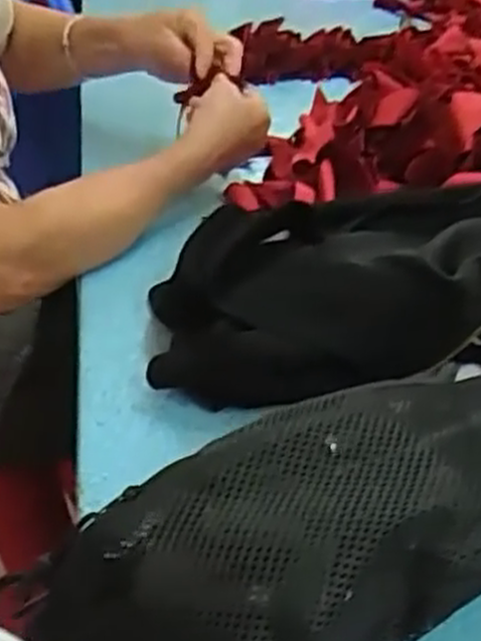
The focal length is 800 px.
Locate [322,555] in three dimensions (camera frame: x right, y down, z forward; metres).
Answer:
(0.033, 0.094, 0.311)

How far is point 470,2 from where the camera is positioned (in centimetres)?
135.4

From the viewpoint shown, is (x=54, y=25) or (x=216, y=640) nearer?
(x=216, y=640)

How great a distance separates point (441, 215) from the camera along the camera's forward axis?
543 mm

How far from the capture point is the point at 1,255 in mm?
626

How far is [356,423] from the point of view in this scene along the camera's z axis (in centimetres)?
36.2

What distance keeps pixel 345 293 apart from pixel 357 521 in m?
0.213

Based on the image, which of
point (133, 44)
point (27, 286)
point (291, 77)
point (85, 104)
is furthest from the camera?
point (291, 77)

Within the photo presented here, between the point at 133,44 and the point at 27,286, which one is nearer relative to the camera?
the point at 27,286

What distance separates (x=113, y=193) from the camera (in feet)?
2.195

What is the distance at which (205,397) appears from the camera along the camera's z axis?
1.710 ft

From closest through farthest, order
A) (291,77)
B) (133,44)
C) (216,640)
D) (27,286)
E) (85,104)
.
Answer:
(216,640), (27,286), (133,44), (85,104), (291,77)

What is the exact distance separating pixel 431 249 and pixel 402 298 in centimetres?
3.8

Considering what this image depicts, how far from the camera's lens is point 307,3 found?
1.530 m

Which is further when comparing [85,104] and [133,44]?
[85,104]

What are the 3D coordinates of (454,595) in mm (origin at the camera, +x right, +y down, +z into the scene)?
(91, 116, 320)

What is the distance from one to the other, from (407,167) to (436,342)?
0.734 ft

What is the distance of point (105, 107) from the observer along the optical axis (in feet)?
3.176

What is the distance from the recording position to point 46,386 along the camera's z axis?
792 mm

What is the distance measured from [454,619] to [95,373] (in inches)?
11.97

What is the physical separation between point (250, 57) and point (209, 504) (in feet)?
2.703

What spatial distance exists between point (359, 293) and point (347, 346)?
0.033 m

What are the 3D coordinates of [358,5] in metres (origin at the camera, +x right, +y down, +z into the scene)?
(0.203, -0.521, 1.466)
